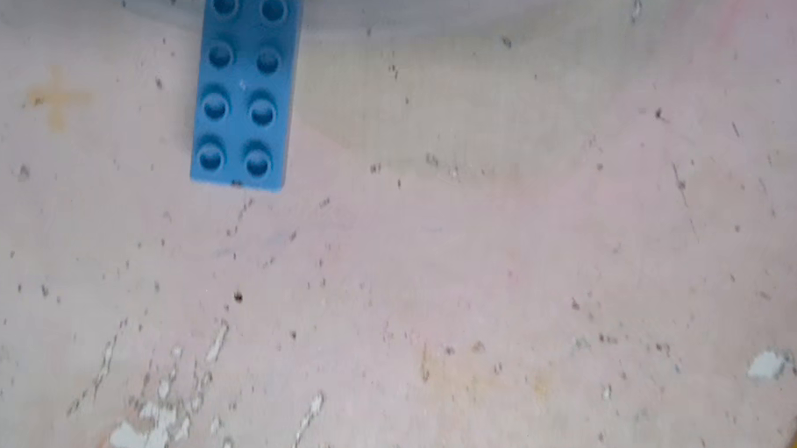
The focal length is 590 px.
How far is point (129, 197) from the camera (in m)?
0.226
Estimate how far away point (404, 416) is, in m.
0.233
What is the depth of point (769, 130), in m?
0.219
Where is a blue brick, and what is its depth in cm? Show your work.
Location: (245, 88)
Edges: (198, 81), (292, 90)
Span in the image = √((292 − 198)² + (90 − 81)²) = 94 px
True span ≈ 3.2 cm
Distance = focal length × true span / span in the image = 590 × 3.2 / 94 = 20.1 cm
